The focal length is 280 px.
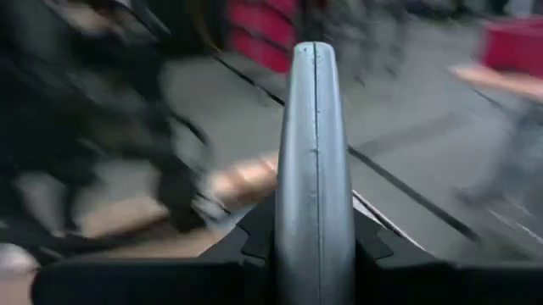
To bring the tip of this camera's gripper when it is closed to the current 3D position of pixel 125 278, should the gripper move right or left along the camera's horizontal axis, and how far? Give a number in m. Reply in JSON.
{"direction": "left", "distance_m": 0.029}

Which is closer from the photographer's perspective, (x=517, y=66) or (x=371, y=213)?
(x=371, y=213)

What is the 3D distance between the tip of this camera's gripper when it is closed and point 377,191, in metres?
1.757

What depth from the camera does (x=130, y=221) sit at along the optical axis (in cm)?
63.4

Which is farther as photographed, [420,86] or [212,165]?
[420,86]

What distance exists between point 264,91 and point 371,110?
1.209m

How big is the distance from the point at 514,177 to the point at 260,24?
2365 millimetres

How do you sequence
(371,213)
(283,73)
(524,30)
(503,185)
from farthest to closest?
(283,73)
(503,185)
(524,30)
(371,213)

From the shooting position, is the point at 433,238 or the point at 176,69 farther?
the point at 176,69

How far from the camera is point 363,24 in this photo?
10.131 ft

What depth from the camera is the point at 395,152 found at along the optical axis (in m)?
2.085

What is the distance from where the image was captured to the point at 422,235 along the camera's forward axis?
4.702 feet

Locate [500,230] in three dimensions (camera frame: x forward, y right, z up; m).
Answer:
(1.444, 1.207, -0.402)

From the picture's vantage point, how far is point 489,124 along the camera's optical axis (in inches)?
93.49

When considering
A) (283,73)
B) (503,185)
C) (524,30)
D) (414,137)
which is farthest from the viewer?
(283,73)

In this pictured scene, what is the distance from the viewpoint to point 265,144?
2.261 m

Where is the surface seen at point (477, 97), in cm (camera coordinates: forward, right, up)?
(286.7, 215.6, 60.5)

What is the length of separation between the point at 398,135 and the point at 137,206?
212.5 centimetres

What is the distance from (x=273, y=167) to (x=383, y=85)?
288.8 centimetres

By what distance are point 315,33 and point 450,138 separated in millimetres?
2315

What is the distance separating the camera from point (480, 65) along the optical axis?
1526 millimetres

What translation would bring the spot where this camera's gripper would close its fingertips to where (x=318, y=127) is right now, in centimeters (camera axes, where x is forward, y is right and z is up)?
(-3.5, 0.2, 2.6)

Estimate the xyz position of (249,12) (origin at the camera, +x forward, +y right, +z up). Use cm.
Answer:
(276.8, -23.9, 143.9)

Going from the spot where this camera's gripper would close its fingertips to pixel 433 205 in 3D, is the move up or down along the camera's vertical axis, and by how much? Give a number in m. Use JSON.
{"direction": "down", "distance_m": 0.284}

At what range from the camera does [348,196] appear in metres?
0.070

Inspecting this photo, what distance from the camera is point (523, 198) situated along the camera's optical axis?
5.338 feet

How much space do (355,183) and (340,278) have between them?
182.9 centimetres
